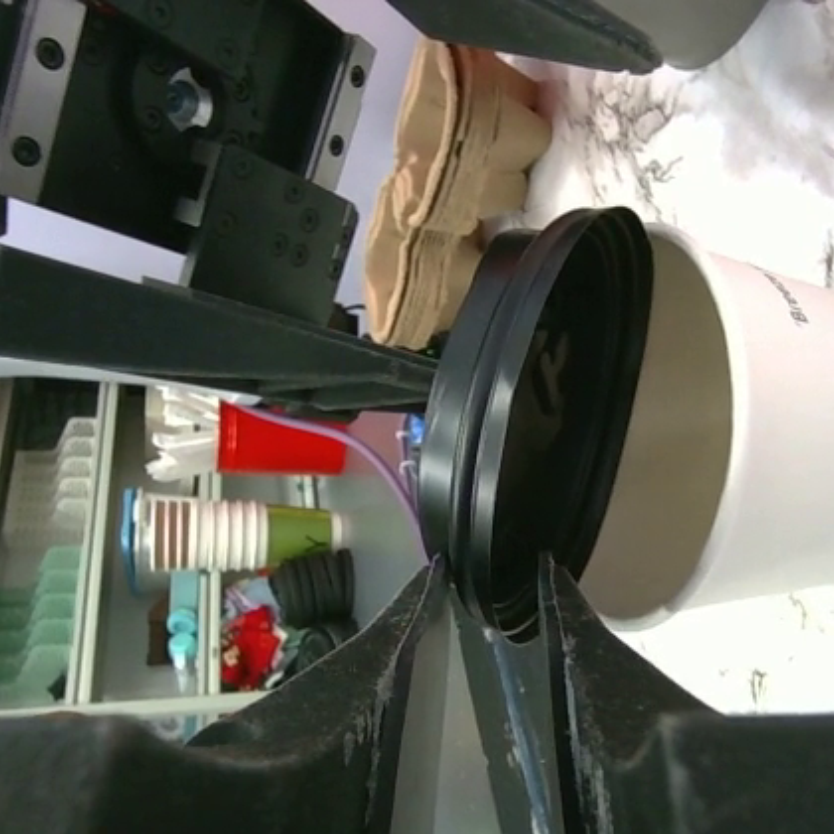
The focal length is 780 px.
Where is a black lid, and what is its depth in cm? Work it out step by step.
Position in the image: (531, 402)
Endpoints: (480, 620), (575, 210)
Size in the image = sqrt((575 - 480)^2 + (620 - 210)^2) = 421 px
True size: about 8.1 cm
Depth = focal length * true size / size in the image = 780 * 8.1 / 421 = 15.0 cm
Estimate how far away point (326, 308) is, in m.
0.23
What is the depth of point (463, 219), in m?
0.48
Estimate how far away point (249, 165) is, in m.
0.20
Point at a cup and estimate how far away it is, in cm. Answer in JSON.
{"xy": [823, 437], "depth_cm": 14.4}
